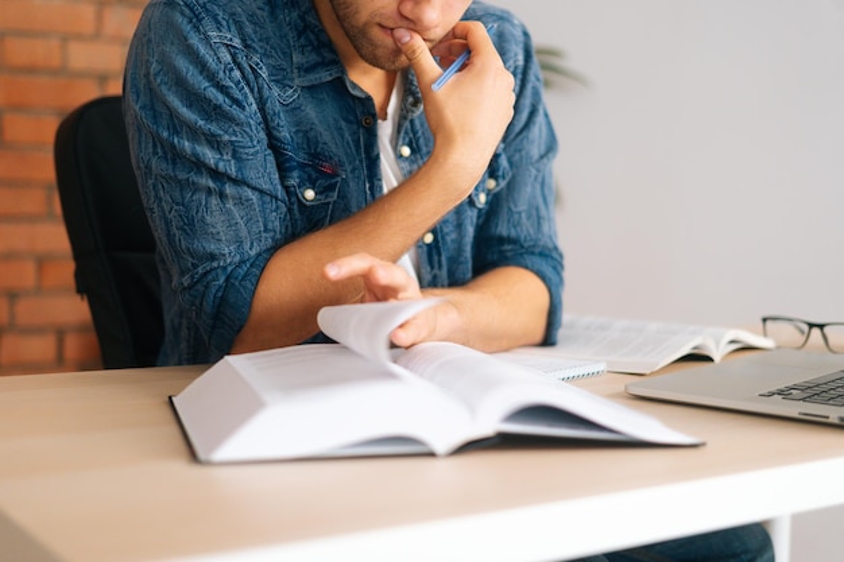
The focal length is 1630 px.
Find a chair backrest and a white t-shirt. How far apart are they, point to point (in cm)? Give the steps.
Chair backrest: at (108, 233), depth ≈ 203.3 cm
White t-shirt: at (391, 159), depth ≈ 199.3 cm
Gap across the image ≈ 36.5 cm
Depth gap = 203.3 − 199.3 = 4.0 cm
Total distance = √(gap across the image² + depth gap²) = √(36.5² + 4.0²) = 36.7 cm
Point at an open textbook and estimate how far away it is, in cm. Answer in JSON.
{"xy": [386, 396], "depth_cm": 126.8}
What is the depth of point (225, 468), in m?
1.25
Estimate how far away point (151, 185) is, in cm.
180.4
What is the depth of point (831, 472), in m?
1.30
